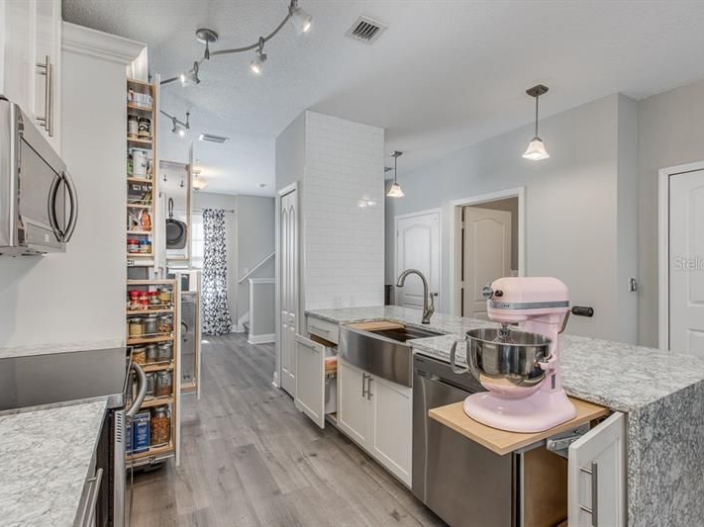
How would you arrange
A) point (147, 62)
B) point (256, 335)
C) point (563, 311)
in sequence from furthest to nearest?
1. point (256, 335)
2. point (147, 62)
3. point (563, 311)

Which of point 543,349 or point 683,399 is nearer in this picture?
point 543,349

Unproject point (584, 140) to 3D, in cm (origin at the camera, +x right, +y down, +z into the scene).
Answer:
(196, -104, 316)

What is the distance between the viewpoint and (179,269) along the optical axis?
12.0 feet

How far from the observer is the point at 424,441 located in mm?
1890

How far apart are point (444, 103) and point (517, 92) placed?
1.88 ft

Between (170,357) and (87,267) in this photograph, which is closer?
(87,267)

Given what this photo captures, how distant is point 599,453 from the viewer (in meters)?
1.04

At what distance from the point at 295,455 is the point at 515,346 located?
2.01m

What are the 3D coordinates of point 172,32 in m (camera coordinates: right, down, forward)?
(-1.03, -1.33, 2.13)

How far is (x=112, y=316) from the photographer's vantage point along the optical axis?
6.45 feet

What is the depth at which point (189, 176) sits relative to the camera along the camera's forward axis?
283cm

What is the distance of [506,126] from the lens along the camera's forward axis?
3.70 meters

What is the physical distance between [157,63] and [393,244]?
3930mm

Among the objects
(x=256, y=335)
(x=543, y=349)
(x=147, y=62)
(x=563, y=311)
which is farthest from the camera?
(x=256, y=335)

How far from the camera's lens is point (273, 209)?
7559 millimetres

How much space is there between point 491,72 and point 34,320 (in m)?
3.14

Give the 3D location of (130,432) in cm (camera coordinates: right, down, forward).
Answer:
(-127, 97, 214)

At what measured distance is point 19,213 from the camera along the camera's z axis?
0.98m

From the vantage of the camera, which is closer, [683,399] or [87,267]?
[683,399]

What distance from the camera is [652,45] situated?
7.64 feet

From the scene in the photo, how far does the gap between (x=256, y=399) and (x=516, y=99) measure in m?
3.53

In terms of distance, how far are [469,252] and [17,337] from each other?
13.8 feet
